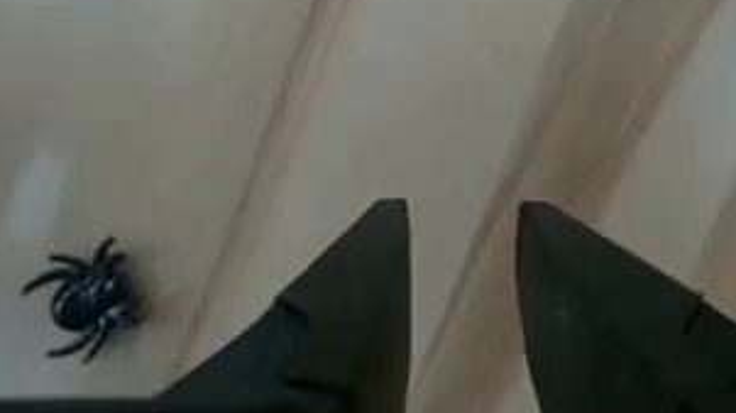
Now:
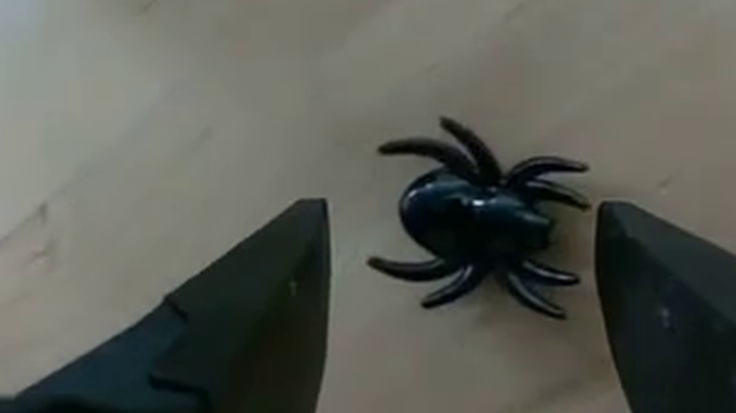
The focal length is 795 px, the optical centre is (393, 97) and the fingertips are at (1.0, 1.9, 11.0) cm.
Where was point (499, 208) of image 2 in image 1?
[99, 287]
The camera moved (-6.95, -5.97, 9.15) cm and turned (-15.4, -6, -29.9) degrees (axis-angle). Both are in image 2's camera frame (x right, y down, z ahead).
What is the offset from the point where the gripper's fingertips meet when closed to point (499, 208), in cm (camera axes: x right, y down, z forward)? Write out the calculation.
Match in image 1: (99, 287)
Lens distortion: small
Corrected for the turn = (99, 287) rotated by (15.4, 6, 29.9) degrees = (189, -67)
Disparity in x = 189 − 499 = -310 px
Pixels from centre = 189 − 393 = -204 px
Depth = (focal length × move right − pixels from centre × move ahead) ÷ disparity = (795 × (-6.95) − (-204) × 9.15) ÷ (-310) = (-5525.25 − (-1866.6)) ÷ (-310) = -3658.65 ÷ (-310) = 11.8 cm
Right of the camera = (x − centre x) × depth ÷ focal length = (499 − 393) × 11.8 ÷ 795 = 1.6 cm
Down from the camera = (y − centre y) × depth ÷ focal length = (208 − 97) × 11.8 ÷ 795 = 1.6 cm
Offset = (right, down, depth) − fingertips = (1.6, 1.6, 11.8) − (1.0, 1.9, 11.0) = (0.6, -0.3, 0.8) cm
Would closing now pinch that exact spot? maybe
